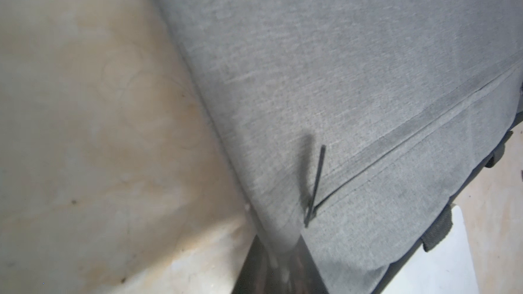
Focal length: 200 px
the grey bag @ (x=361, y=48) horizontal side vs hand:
right
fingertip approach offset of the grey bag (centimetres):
5.3
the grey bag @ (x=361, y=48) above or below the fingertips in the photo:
above
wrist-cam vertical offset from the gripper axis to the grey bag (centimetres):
up by 7.3
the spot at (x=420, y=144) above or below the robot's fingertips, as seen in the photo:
above
